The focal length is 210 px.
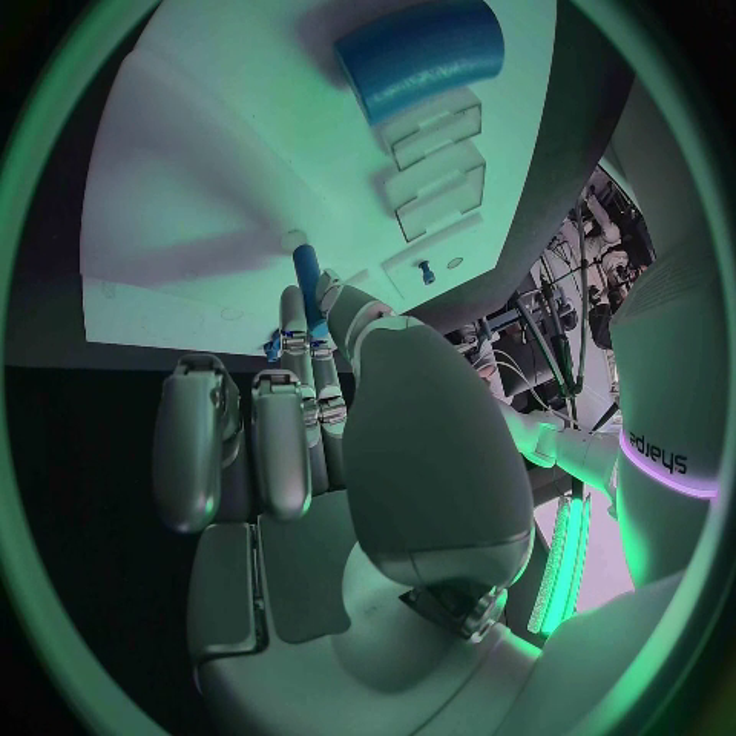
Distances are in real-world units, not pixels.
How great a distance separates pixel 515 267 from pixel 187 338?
54.0cm

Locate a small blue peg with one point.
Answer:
[307,276]

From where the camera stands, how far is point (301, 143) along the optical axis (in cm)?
7.8

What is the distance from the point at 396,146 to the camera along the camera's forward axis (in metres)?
0.084

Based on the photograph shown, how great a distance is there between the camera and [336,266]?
0.605 ft

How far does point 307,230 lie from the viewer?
0.436ft

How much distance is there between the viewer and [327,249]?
15.9 cm

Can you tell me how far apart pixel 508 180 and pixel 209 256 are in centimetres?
24.9

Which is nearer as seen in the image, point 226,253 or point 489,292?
point 226,253

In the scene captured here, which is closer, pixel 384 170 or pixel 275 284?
pixel 384 170

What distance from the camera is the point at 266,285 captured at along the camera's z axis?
0.169 m

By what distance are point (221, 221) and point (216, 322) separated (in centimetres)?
11.7

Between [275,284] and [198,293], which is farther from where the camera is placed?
[275,284]

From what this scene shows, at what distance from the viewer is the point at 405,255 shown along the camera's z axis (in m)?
0.196

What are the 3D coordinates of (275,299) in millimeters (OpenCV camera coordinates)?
(-89, -55, 195)

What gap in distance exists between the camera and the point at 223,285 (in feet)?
0.474

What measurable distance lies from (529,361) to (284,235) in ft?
5.355

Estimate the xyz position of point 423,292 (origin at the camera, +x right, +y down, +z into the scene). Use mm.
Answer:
(93, -90, 296)
